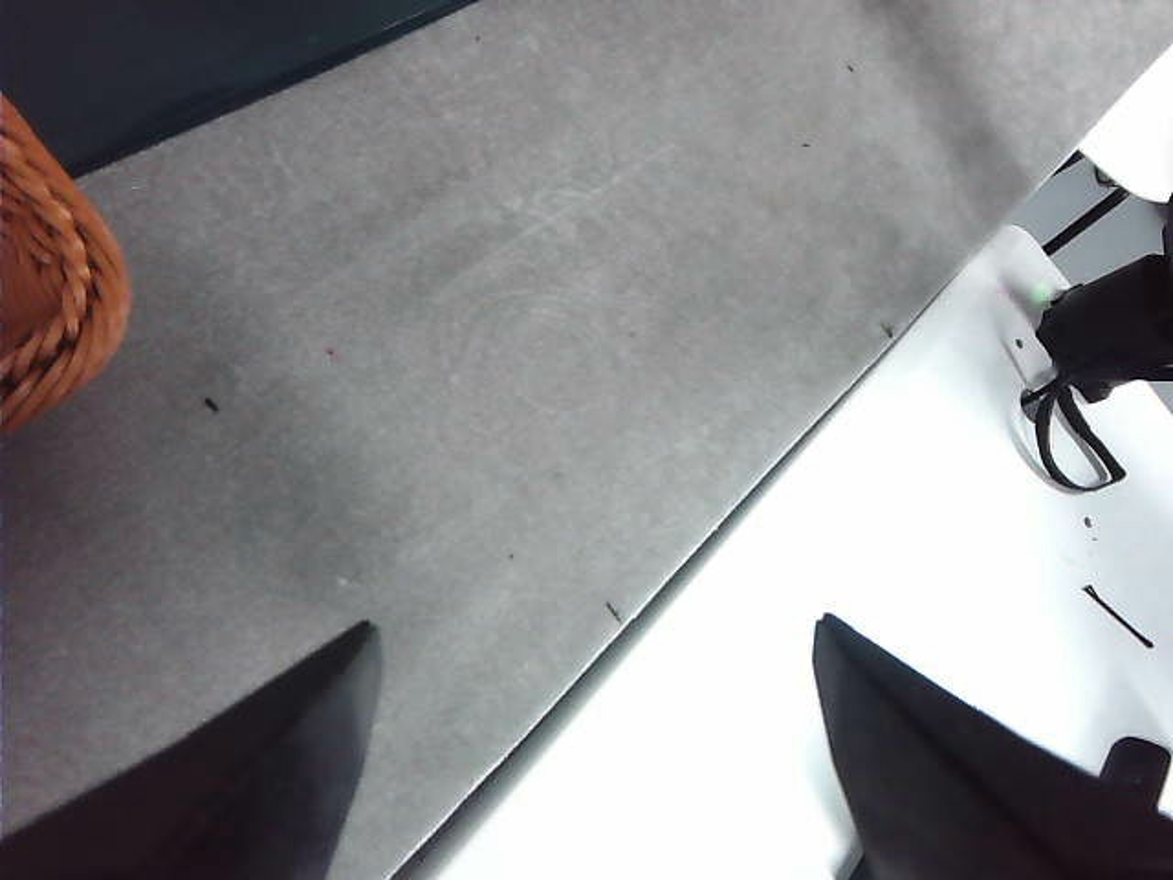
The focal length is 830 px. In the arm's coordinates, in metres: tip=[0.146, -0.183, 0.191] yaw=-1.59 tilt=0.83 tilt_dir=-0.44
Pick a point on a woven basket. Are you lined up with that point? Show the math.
Woven basket: at (63, 266)
Going straight down, the gripper lands at: (386, 714)
Offset right in the picture ≈ -0.102 m
Offset up in the picture ≈ 0.099 m
Picture right, in the arm's axes = (cos(yaw), sin(yaw)) = (cos(-1.59), sin(-1.59)) = (-0.019, -1.000)
Picture up, in the arm's axes = (-sin(yaw), cos(yaw)) = (1.000, -0.019)
Move = offset right × picture right + offset up × picture up = -0.102 × (-0.019, -1.000) + 0.099 × (1.000, -0.019) = (0.101, 0.100) m
Target = tip + move = (0.146, -0.183) + (0.101, 0.100) = (0.247, -0.083) m
Length of the move = √(0.101² + 0.100²) = 0.142 m
Lined up (within 0.02 m)? 0.142 ≥ 0.02, so no
